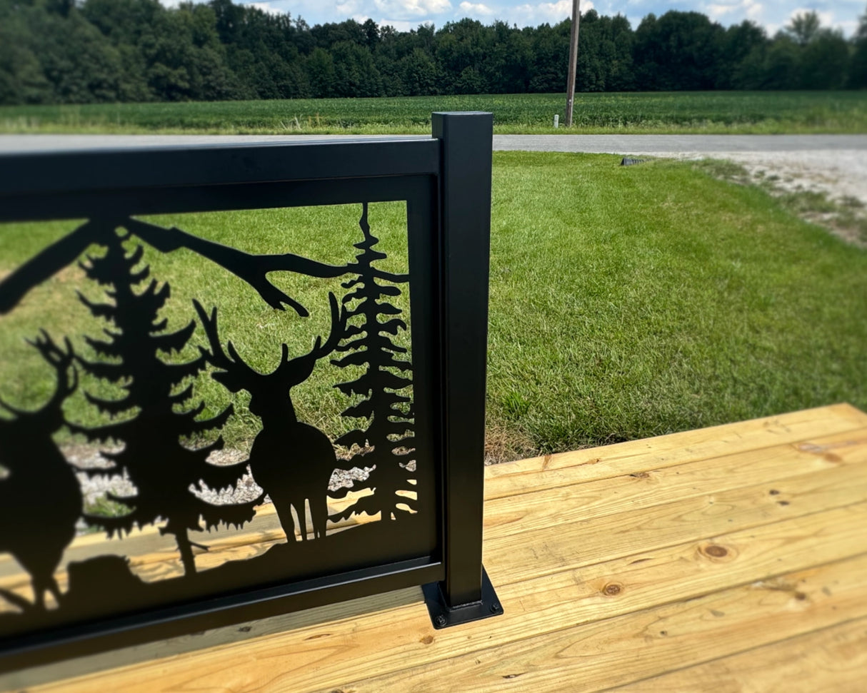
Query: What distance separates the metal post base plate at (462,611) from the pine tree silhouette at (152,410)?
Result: roughly 0.66 m
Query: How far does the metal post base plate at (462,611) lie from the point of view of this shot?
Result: roughly 1.34 m
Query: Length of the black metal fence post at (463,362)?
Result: roughly 0.84 m
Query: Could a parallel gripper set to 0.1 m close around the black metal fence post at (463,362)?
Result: yes
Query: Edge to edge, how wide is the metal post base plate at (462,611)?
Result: roughly 0.14 m
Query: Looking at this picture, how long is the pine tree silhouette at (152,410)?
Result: roughly 0.53 m
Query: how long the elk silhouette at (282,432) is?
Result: roughly 0.41 m
